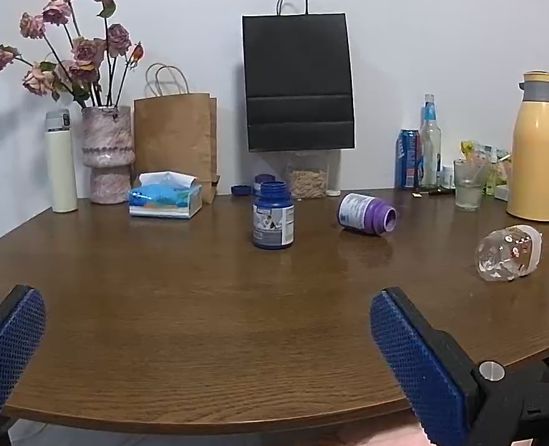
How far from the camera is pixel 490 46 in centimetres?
100.1

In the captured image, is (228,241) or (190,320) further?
(228,241)

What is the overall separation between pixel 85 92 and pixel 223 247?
1.727ft

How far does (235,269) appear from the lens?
1.694 ft

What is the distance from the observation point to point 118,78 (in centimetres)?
87.4

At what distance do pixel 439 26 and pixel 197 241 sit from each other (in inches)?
36.65

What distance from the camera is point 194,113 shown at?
2.843ft

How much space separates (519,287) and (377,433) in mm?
271

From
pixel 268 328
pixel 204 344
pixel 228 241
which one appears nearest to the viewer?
pixel 204 344

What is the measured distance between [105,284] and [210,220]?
1.081ft

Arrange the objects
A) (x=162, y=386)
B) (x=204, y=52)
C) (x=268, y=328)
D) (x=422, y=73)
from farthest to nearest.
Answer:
(x=422, y=73) > (x=204, y=52) > (x=268, y=328) > (x=162, y=386)

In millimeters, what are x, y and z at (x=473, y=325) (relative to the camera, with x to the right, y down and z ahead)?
(212, 111, 355)

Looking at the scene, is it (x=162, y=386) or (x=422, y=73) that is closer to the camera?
(x=162, y=386)

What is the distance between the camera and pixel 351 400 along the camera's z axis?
0.268 meters

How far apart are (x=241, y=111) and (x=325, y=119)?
227mm

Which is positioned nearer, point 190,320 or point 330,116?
point 190,320

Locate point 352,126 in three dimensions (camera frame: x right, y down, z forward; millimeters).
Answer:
(187, -218, 864)

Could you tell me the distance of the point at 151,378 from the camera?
28.4cm

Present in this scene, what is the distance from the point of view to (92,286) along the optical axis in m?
0.438

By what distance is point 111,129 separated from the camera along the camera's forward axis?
81.0 centimetres

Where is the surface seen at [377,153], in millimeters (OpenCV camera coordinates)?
(293, -187, 1037)

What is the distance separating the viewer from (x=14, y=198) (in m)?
0.919

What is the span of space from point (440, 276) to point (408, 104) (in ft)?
2.247
